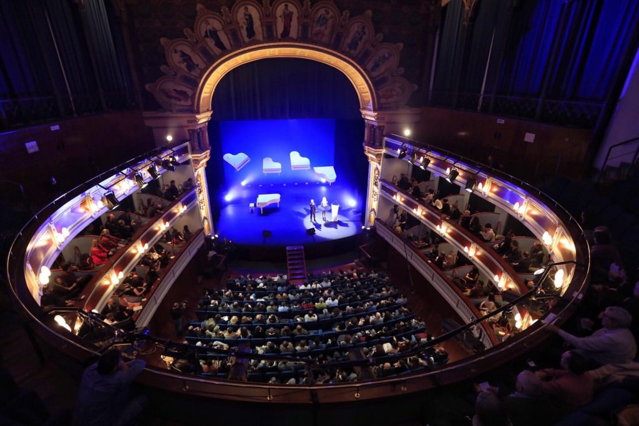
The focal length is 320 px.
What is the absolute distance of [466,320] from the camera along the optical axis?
10.4m

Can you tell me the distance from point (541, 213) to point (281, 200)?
14.3 meters

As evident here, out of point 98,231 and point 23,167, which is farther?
point 98,231

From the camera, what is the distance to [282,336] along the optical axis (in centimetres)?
920

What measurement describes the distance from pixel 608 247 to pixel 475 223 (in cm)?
605

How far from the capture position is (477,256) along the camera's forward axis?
10617 mm

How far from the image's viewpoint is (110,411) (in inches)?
121

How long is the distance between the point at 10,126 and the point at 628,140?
48.0ft

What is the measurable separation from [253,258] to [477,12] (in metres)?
14.2

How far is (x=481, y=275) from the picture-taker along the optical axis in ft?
41.2

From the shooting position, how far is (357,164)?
19344 mm

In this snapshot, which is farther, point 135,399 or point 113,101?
point 113,101

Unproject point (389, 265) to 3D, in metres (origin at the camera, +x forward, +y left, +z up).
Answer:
(16.03, -3.48, -2.61)

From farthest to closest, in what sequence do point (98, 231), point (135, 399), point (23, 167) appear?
point (98, 231), point (23, 167), point (135, 399)

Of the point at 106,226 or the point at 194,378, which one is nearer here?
the point at 194,378

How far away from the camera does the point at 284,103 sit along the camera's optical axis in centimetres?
1691

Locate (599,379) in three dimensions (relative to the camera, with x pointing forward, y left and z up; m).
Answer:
(3.35, -2.90, -1.72)

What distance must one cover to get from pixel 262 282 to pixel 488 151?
32.6ft

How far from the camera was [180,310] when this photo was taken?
436 inches

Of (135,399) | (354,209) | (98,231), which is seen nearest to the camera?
(135,399)

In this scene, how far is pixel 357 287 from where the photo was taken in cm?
1281

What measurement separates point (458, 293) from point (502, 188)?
144 inches

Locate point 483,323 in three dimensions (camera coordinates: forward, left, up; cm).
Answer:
(892, -453, -305)
